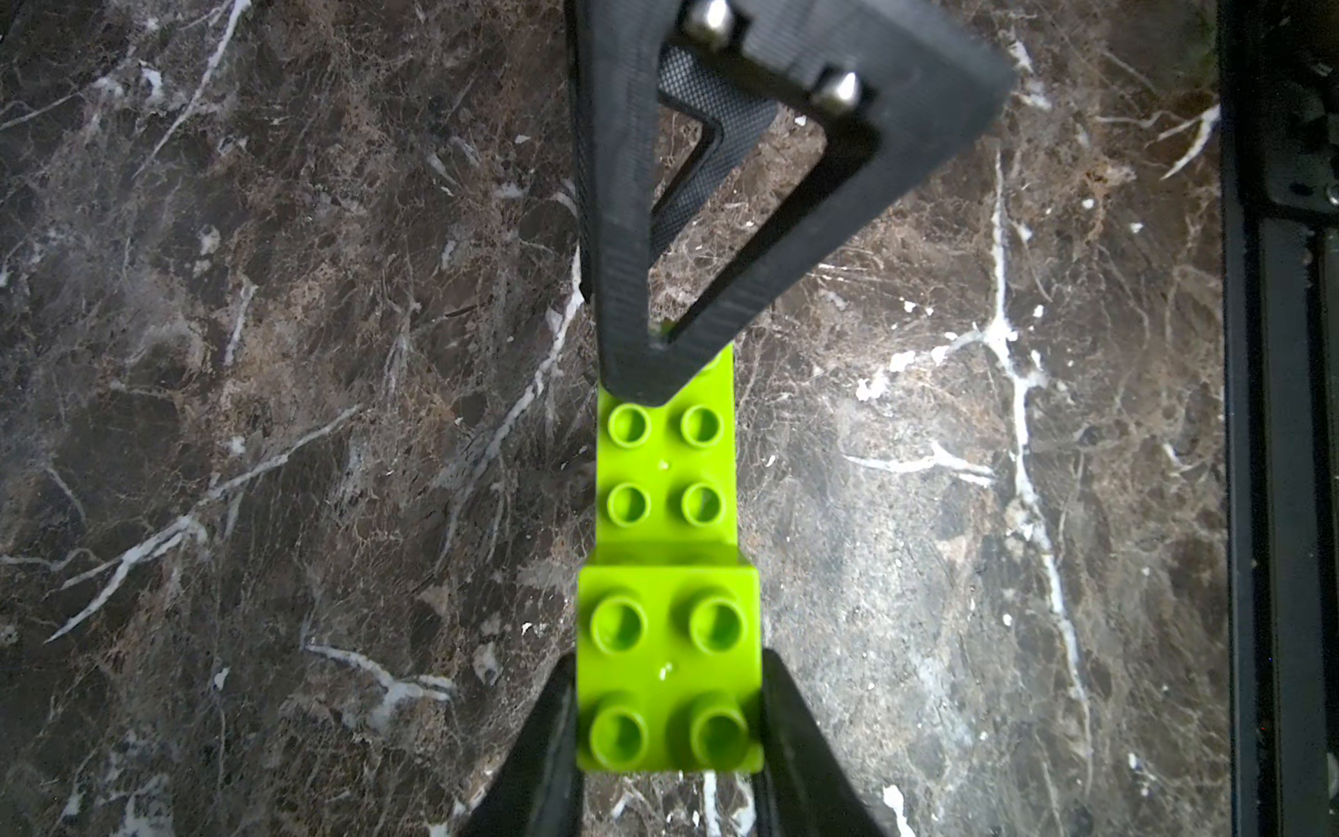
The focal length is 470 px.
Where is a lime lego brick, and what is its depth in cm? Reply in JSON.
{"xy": [667, 588], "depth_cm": 8.0}
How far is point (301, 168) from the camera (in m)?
0.263
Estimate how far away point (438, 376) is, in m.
0.240
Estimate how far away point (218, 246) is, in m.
0.255
